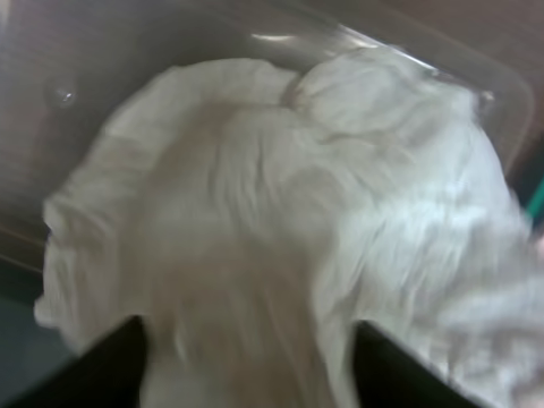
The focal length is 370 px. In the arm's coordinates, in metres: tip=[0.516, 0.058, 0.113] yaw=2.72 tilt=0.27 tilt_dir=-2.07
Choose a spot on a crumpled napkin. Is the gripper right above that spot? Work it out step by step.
Crumpled napkin: at (273, 215)
Where the gripper would land: (245, 228)
Gap right in the image ≈ 0.009 m
Gap up in the image ≈ 0.024 m
Image right, in the arm's axes = (cos(yaw), sin(yaw)) = (cos(2.72), sin(2.72)) = (-0.912, 0.409)
Image up, in the arm's axes = (-sin(yaw), cos(yaw)) = (-0.409, -0.912)
Move = gap right × image right + gap up × image up = 0.009 × (-0.912, 0.409) + 0.024 × (-0.409, -0.912) = (-0.018, -0.018) m
New position = tip + move = (0.516, 0.058) + (-0.018, -0.018) = (0.498, 0.040) m
Distance to move = √((-0.018)² + (-0.018)²) = 0.025 m
Lined up (within 0.02 m)? 0.025 ≥ 0.02, so no
